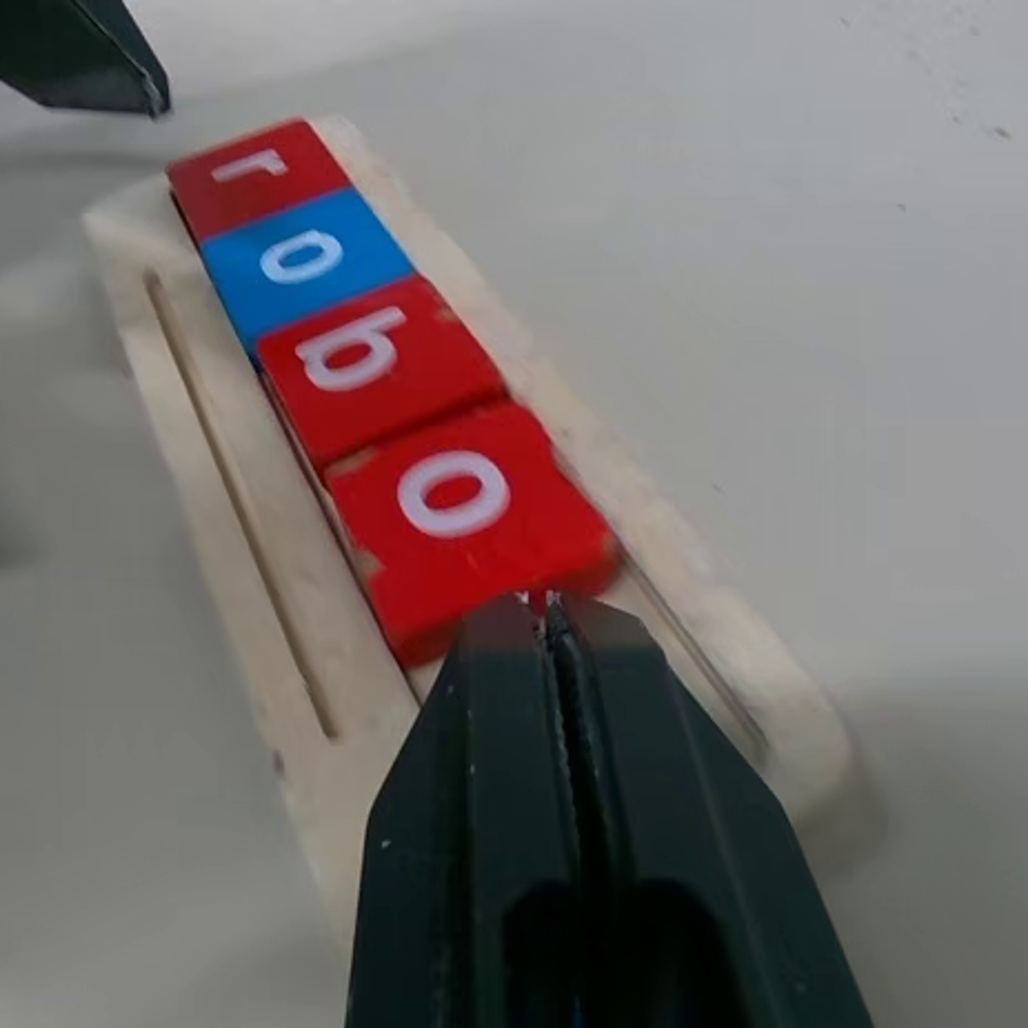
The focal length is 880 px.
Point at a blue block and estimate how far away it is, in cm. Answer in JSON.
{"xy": [320, 254], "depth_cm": 14.7}
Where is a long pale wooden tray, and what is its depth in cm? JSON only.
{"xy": [336, 704], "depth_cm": 10.4}
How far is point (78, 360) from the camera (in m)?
0.157
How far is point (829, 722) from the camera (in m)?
0.096
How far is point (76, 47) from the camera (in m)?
0.127
